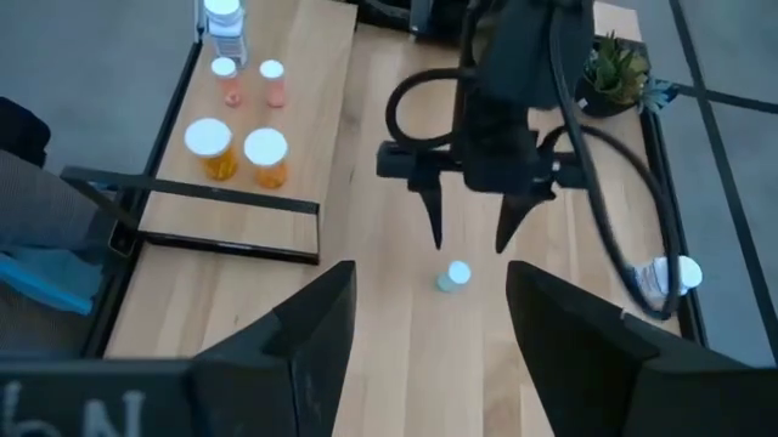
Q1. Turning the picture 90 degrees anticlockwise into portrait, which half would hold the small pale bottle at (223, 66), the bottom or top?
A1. bottom

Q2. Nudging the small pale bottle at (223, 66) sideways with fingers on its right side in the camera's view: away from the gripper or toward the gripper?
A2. away from the gripper

